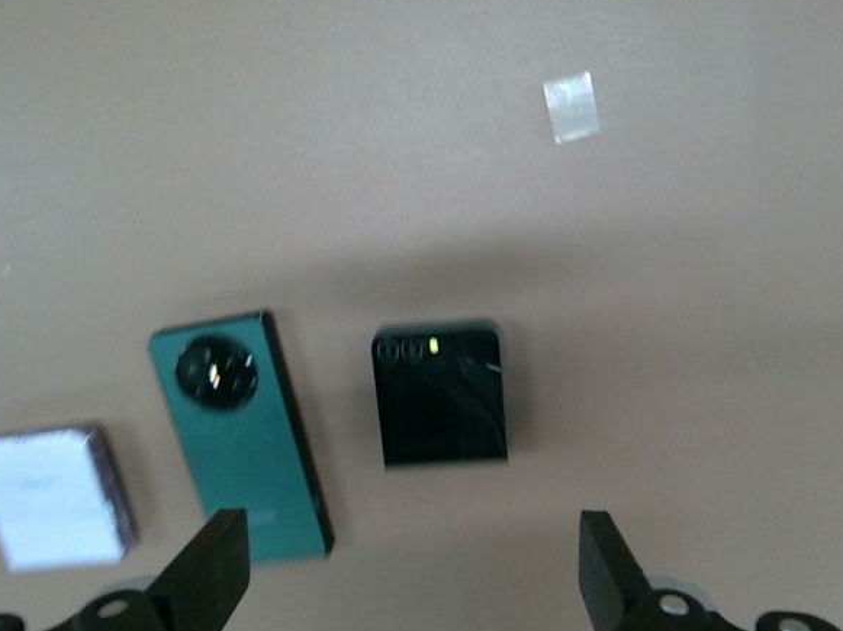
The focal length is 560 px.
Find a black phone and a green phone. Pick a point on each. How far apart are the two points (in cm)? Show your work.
Black phone: pixel (438, 393), depth ≈ 31.1 cm
Green phone: pixel (254, 450), depth ≈ 32.9 cm
Offset in the image plane ≈ 11.4 cm
Depth offset = 32.9 - 31.1 = 1.8 cm
Distance = √(offset in the image plane² + depth offset²) = √(11.4² + 1.8²) = 11.5 cm
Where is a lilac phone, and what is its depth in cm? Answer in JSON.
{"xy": [55, 496], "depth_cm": 33.6}
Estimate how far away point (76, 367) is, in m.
0.33
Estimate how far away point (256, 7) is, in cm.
28.2
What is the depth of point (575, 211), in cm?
30.1
